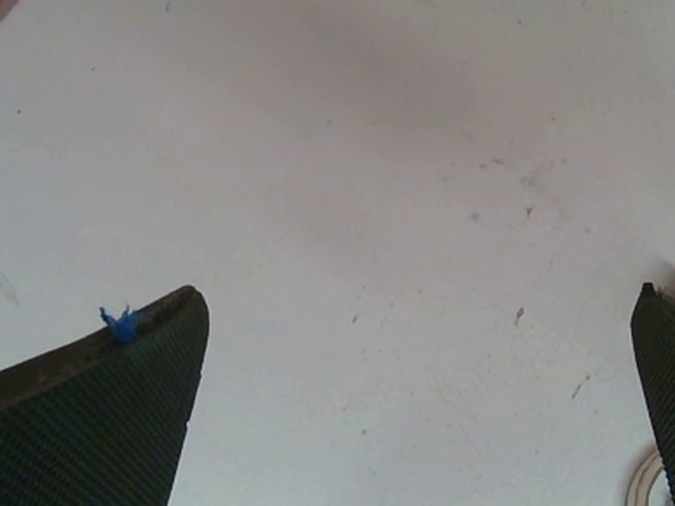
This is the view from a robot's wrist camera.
How far are the surface at [503, 245] and the surface at [89, 328] from each other? Give it in m. A rough figure will do. Reply in plain English.
I get 0.23m.

I need to know if the surface at [647, 143] is closer than 0.3m to the camera.
no

Guess how far the surface at [503, 245] is from the lens. Give it in m. A rough figure will do. Reply in plain English.
Looks like 0.40m.

Depth reading at the surface at [334, 220]? Give it in m. A rough figure will do. Reply in plain English.
About 0.39m.

Need depth of the surface at [543, 121] from the camera. Give it in m. A rough figure will do. Reply in plain English.
Approximately 0.42m.

the depth at the surface at [89, 328]? Give it in m. A rough figure will do. Reply in plain English.
0.36m, roughly.

i need the depth for the surface at [571, 297]
Give it in m. A rough figure will do. Reply in plain English.
Roughly 0.40m from the viewpoint.

